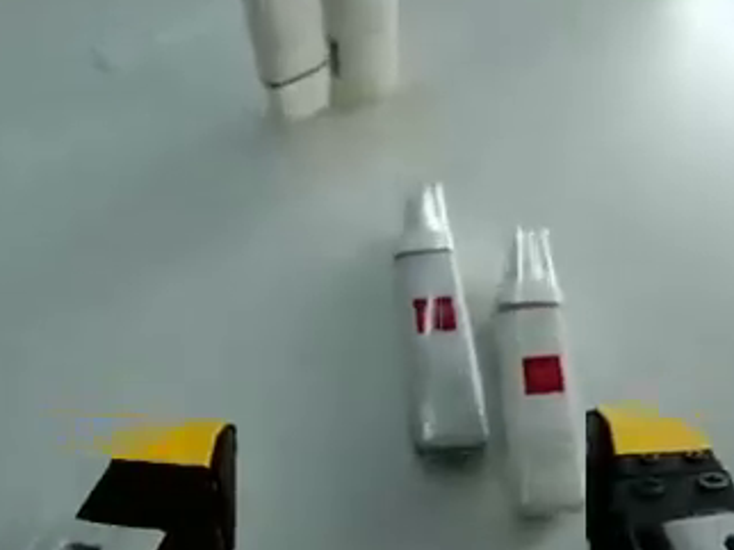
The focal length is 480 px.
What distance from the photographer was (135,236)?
0.247 metres

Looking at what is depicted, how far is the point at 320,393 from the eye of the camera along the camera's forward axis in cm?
19.8

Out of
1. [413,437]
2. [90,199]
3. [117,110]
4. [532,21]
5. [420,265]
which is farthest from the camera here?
[532,21]

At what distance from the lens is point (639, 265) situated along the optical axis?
218 millimetres

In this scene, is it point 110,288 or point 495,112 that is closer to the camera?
point 110,288

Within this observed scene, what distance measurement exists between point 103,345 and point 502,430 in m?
0.186

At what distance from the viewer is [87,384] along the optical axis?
201 mm

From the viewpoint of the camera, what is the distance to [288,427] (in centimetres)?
19.0

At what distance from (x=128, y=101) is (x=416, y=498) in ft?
1.052

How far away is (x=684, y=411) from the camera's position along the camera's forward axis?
0.577ft

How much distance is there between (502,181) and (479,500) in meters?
0.165

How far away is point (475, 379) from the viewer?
168 millimetres

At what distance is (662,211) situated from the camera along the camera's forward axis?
23.4 cm

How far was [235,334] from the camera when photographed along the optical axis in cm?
21.4

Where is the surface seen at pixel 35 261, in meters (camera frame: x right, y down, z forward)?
(-0.198, 0.001, 0.240)

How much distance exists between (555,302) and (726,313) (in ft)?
0.360

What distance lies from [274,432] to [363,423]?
3.6 centimetres

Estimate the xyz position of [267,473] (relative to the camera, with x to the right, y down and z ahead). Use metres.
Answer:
(-0.040, 0.080, 0.181)

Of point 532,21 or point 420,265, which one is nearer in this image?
point 420,265

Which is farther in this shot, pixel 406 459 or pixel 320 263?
pixel 320 263

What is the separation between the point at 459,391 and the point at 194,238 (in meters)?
0.156

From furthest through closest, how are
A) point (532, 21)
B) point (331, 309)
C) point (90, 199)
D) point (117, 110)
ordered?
1. point (532, 21)
2. point (117, 110)
3. point (90, 199)
4. point (331, 309)

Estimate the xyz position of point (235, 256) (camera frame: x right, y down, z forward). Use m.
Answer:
(-0.065, -0.008, 0.236)
